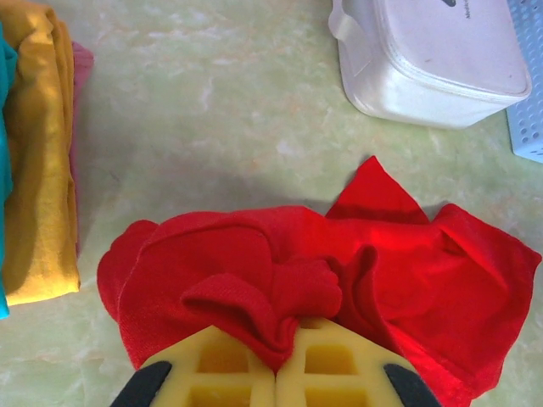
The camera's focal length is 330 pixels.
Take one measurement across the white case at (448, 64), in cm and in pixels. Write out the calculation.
Physical size ≈ 23.2 cm
Edge pixels: (340, 64), (524, 64)
Size in pixels = 524 − 340 = 184 px
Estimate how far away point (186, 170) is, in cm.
31.8
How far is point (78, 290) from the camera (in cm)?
24.1
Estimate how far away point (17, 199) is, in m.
0.22
